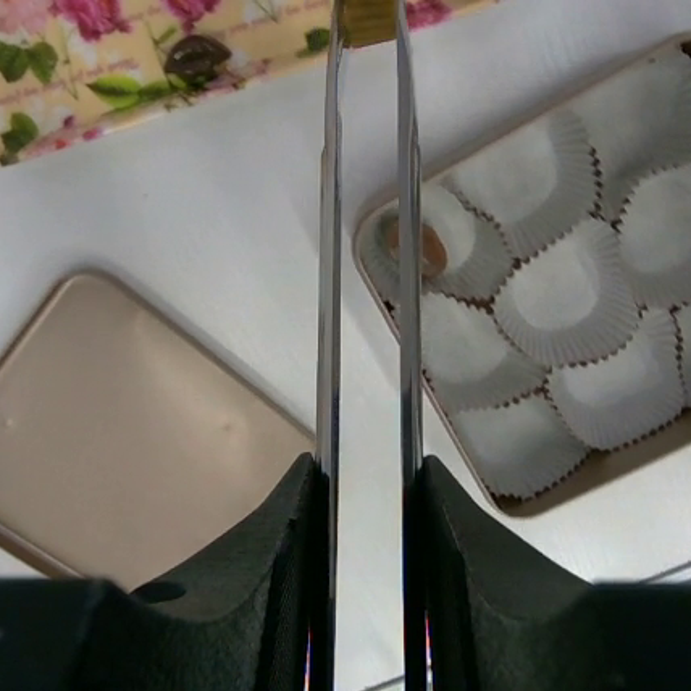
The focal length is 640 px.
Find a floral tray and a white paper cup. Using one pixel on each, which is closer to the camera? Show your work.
Floral tray: at (20, 79), depth ≈ 30.4 cm
White paper cup: at (612, 402), depth ≈ 37.1 cm
Depths: 30.4 < 37.1
Answer: floral tray
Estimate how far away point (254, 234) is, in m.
0.34
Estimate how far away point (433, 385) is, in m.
0.34
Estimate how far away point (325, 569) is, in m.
0.11
